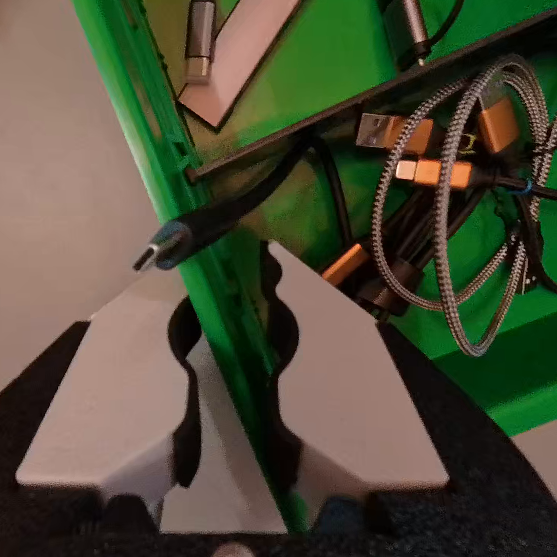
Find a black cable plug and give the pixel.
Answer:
[170,242]

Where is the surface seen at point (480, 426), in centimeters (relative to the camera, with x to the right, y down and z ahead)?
(3.5, 2.6, 7.6)

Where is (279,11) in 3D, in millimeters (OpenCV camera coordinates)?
(-1, -109, 172)

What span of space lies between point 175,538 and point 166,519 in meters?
0.195

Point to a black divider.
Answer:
[437, 71]

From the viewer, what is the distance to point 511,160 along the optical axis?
175 mm

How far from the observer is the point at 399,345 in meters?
0.093

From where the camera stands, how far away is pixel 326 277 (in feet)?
0.598

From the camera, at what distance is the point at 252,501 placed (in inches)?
8.75

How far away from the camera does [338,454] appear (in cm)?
6.8

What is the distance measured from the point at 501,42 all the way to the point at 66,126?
0.168 m

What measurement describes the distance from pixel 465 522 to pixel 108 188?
6.96 inches

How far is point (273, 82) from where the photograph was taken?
0.609 feet

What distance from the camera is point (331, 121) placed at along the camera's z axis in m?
0.173

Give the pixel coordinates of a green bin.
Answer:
[224, 353]

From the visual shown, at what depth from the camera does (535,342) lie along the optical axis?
212 mm

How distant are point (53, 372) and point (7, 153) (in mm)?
141
